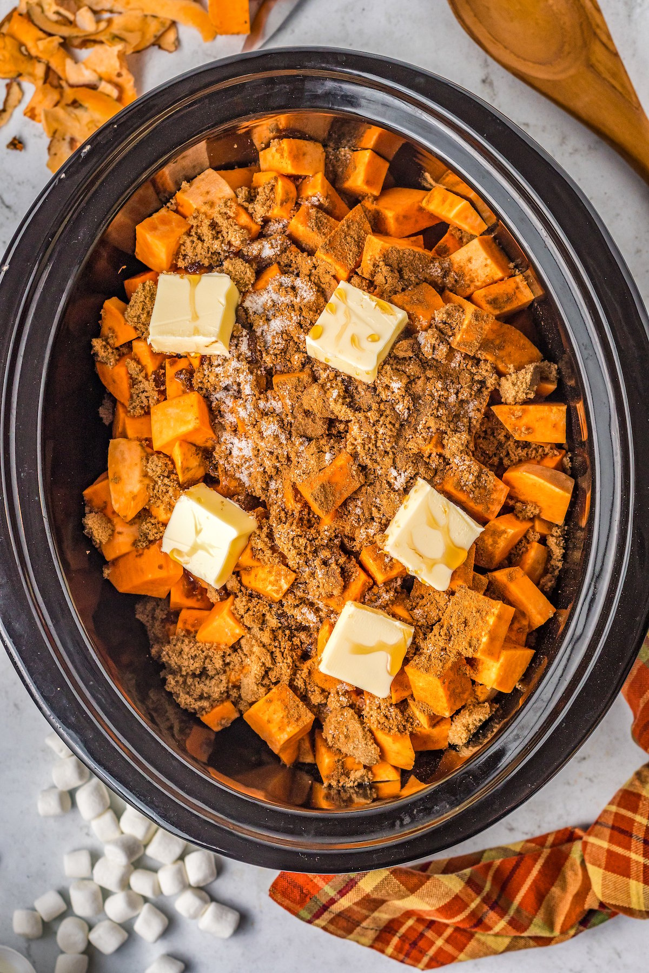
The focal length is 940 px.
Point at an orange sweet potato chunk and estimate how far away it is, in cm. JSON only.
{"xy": [127, 477], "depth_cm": 39.6}
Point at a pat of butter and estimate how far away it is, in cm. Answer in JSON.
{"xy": [430, 535], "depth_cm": 37.2}
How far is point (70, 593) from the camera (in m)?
0.389
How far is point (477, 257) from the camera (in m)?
0.392
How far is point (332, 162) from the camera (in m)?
0.414
